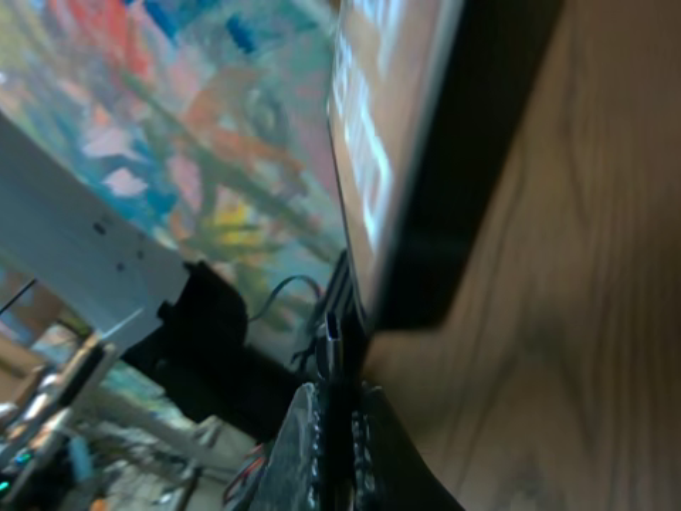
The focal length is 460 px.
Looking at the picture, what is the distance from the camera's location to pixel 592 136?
358 mm

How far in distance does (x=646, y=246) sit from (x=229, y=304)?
0.27 m

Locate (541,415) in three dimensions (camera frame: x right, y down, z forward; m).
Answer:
(0.107, 0.085, 0.248)

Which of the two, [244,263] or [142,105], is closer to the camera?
[142,105]

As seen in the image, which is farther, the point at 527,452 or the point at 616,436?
the point at 527,452

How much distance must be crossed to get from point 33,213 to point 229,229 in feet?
3.25

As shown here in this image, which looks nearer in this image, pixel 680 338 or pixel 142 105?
pixel 680 338

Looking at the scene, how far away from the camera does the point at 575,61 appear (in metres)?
0.45

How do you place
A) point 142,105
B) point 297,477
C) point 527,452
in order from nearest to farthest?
point 297,477, point 527,452, point 142,105

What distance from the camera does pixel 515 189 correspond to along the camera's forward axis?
39.0 centimetres

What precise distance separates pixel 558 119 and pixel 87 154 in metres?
1.17

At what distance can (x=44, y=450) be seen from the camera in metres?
1.17

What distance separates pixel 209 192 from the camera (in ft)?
3.77

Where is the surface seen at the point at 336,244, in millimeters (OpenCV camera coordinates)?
(-10, -26, 1134)

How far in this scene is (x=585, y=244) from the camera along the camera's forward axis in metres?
0.30

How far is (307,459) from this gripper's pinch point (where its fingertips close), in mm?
25

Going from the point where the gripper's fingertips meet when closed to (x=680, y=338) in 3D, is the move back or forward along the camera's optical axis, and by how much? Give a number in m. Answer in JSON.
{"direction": "forward", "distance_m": 0.125}

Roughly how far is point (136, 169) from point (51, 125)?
240mm

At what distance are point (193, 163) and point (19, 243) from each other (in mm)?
873

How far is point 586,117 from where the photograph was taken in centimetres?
37.9

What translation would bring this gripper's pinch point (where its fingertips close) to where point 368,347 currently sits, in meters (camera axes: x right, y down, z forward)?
(0.027, 0.046, 0.312)

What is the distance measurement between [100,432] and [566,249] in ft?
4.36

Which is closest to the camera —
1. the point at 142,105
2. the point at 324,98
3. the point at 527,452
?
the point at 527,452

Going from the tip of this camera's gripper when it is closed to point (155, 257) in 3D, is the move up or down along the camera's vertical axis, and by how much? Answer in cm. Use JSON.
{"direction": "up", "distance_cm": 3.3}

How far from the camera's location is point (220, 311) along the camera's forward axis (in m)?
0.33

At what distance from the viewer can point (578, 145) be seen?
365mm

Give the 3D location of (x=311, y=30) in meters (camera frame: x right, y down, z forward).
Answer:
(-0.048, -0.368, 0.747)
